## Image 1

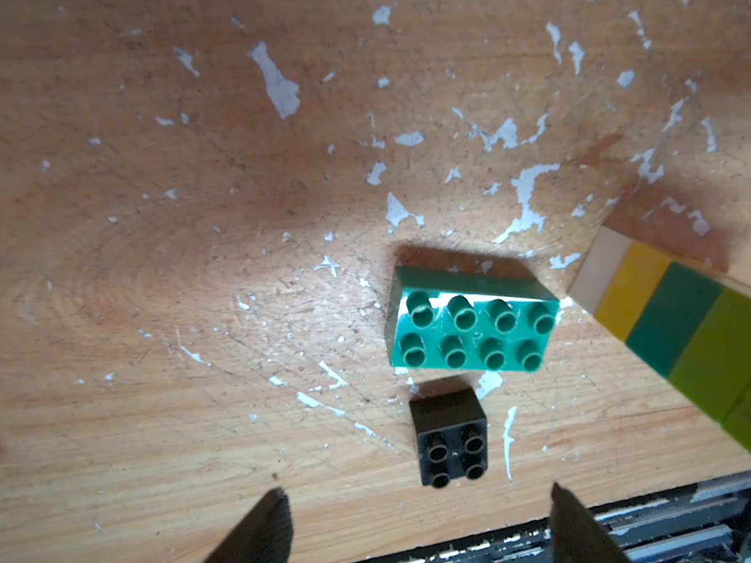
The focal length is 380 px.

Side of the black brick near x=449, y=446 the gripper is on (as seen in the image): left
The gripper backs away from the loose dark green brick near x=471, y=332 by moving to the left.
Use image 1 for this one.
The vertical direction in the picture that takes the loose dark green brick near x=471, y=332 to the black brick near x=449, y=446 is down.
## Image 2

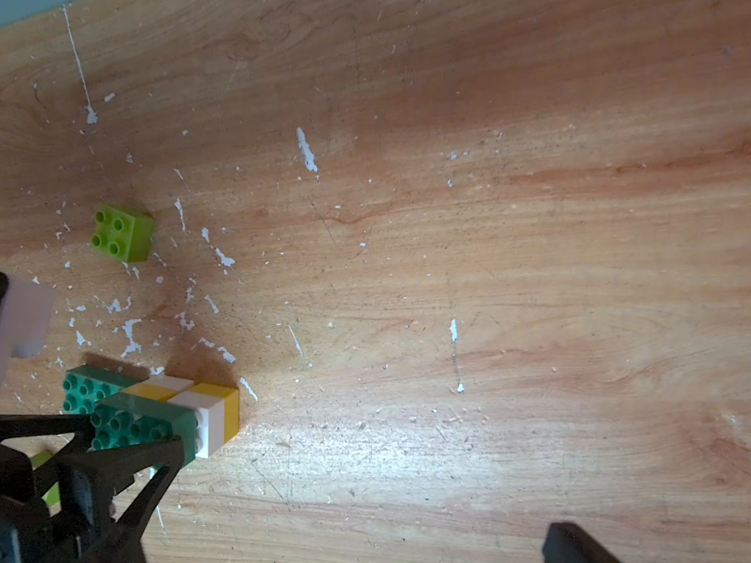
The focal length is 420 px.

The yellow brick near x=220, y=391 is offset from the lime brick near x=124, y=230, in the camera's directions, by 2.6 inches to the right, 4.2 inches down and 0.1 inches forward.
